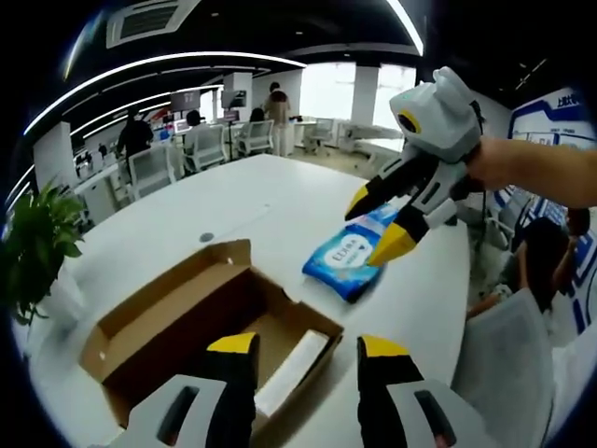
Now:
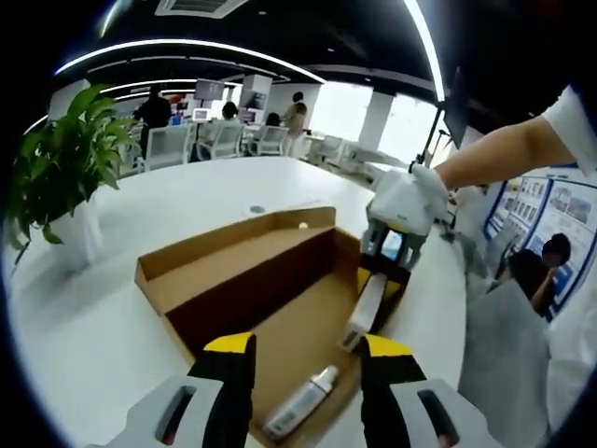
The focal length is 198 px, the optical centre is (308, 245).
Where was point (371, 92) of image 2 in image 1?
[355, 67]
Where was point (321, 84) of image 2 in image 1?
[302, 68]
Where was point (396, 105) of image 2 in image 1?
[383, 76]
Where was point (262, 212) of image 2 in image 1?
[209, 241]
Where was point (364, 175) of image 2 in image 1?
[363, 152]
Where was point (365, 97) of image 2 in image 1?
[349, 73]
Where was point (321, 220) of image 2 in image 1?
[240, 257]
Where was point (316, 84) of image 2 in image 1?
[298, 69]
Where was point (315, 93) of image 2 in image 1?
[299, 79]
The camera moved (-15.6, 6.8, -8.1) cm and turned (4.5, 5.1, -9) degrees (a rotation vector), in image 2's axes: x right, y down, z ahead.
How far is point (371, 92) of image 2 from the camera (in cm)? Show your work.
Match in image 1: (355, 67)
Lens distortion: too large to triangulate
Depth ≈ 365.9 cm
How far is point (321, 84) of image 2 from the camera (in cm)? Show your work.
Match in image 1: (302, 68)
Lens distortion: too large to triangulate
Depth ≈ 419.6 cm
